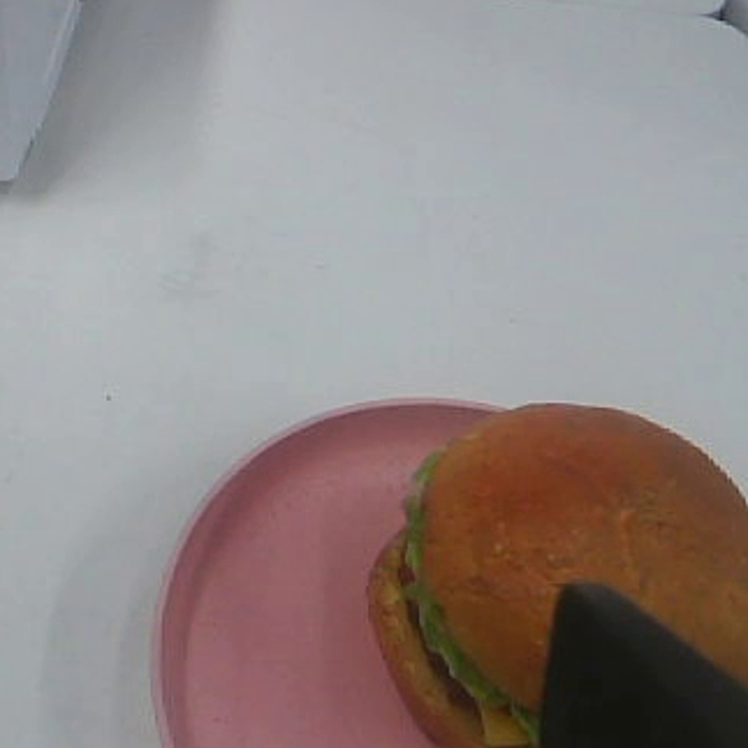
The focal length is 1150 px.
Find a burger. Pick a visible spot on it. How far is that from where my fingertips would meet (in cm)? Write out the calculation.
Where the fingertips would meet: at (233, 657), depth ~ 12.0 cm
Burger: at (552, 494), depth ~ 32.3 cm
Forward = object depth - fingertip depth = 32.3 - 12.0 = 20.3 cm
Right of the fingertips ~ 8.9 cm
Down from the fingertips ~ 0.7 cm
Total distance = sqrt(forward**2 + right**2 + down**2) = sqrt(20.3**2 + 8.9**2 + 0.7**2) = 22.2 cm
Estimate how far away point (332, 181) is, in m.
0.565
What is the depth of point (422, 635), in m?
0.355
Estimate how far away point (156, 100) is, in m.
0.601
